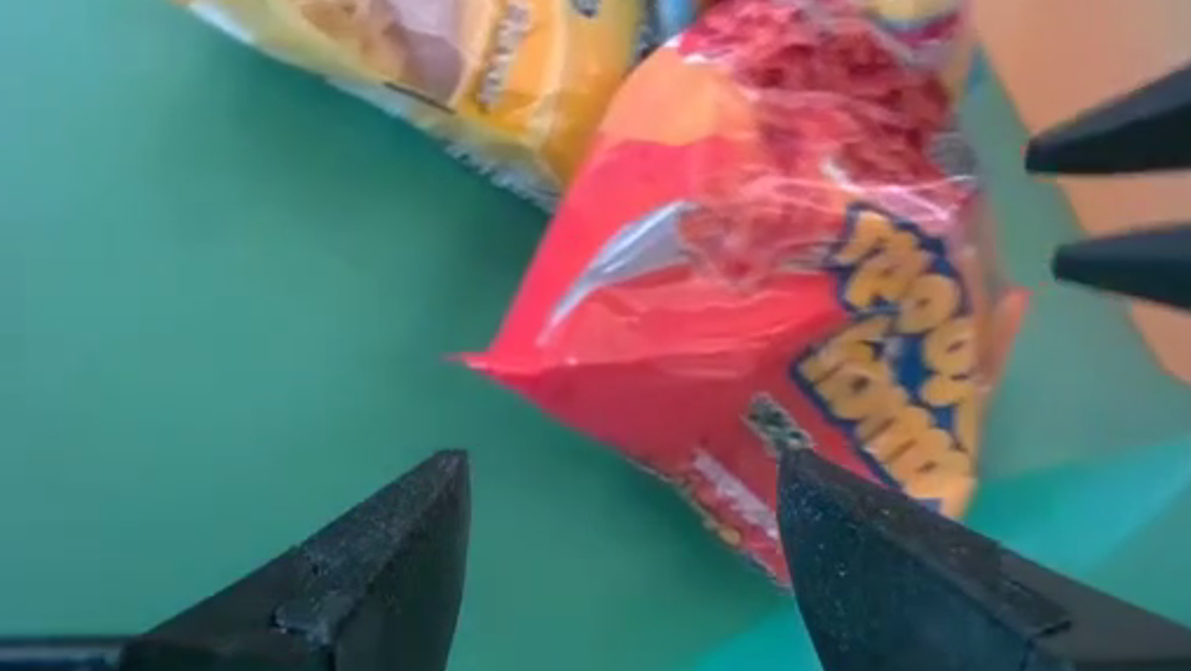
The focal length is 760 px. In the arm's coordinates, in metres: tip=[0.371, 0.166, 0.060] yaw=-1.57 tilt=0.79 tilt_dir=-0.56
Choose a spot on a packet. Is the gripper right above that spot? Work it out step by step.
Packet: pixel (786, 294)
Going straight down, the gripper lands at: (473, 515)
Offset right in the picture ≈ 0.039 m
Offset up in the picture ≈ 0.037 m
Picture right, in the arm's axes = (cos(yaw), sin(yaw)) = (cos(-1.57), sin(-1.57)) = (0.001, -1.000)
Picture up, in the arm's axes = (-sin(yaw), cos(yaw)) = (1.000, 0.001)
Move = offset right × picture right + offset up × picture up = 0.039 × (0.001, -1.000) + 0.037 × (1.000, 0.001) = (0.037, -0.039) m
New position = tip + move = (0.371, 0.166) + (0.037, -0.039) = (0.408, 0.127) m
Length of the move = √(0.037² + (-0.039)²) = 0.054 m
Lined up (within 0.02 m)? 0.054 ≥ 0.02, so no
